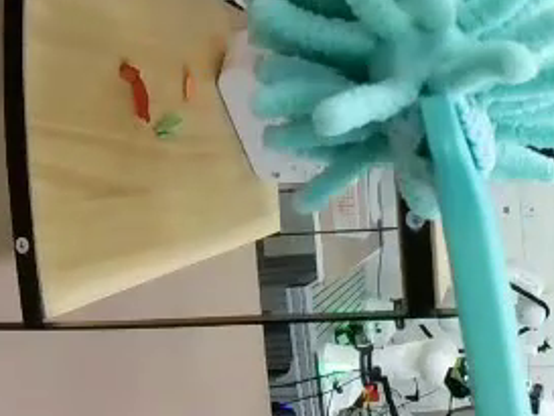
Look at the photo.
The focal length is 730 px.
| range to the spot at 100,141 | 38.7 centimetres |
| far object the spot at 311,283 vs the spot at 201,92 | the spot at 311,283 |
| range to the spot at 55,242 | 34.2 centimetres |
| the spot at 201,272 distance to camera | 92.7 centimetres |
